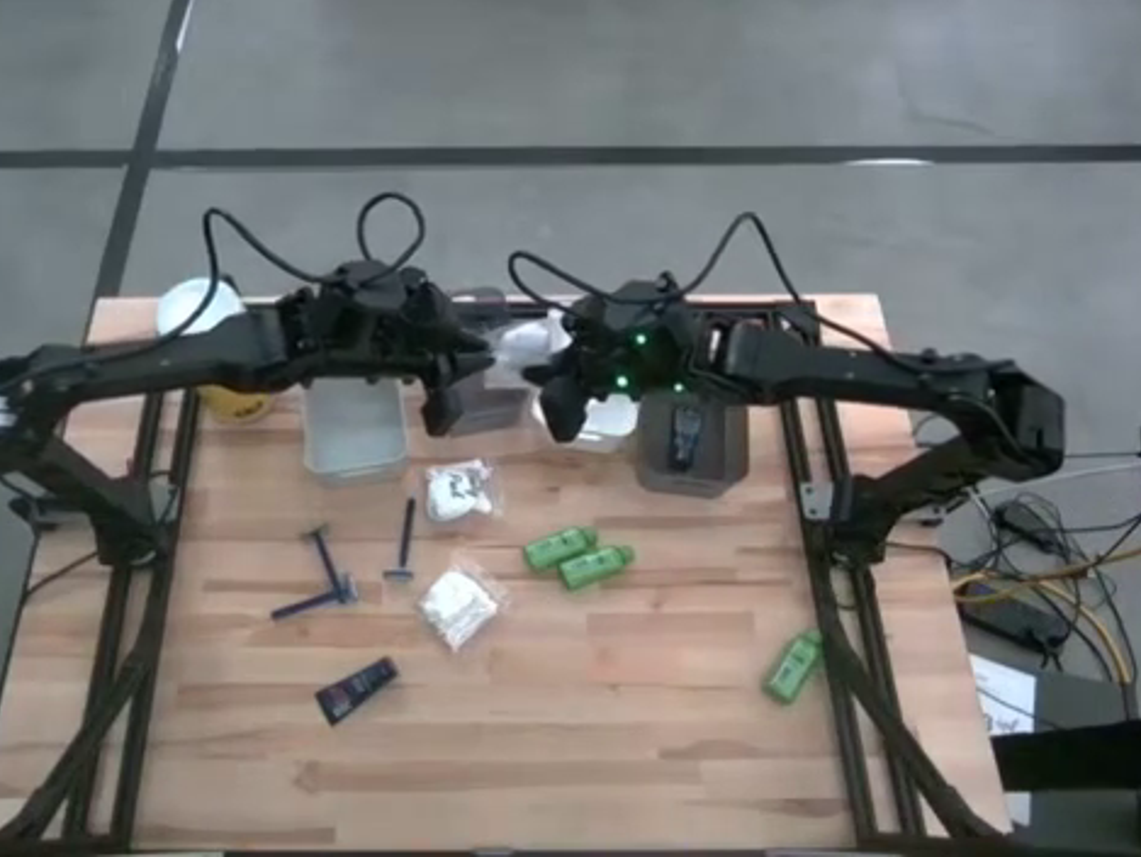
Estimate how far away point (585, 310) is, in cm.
78.6
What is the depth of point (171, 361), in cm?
69.4
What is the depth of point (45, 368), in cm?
65.9
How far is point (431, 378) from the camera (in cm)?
81.3
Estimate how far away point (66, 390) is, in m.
0.657
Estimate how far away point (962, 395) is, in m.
0.654
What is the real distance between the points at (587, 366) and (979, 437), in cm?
35.8
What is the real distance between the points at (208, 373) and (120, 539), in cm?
32.1
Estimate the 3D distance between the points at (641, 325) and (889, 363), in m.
0.220
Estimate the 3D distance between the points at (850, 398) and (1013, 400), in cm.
14.0
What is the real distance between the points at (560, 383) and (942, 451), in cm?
39.2
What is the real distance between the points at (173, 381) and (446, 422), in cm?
26.0
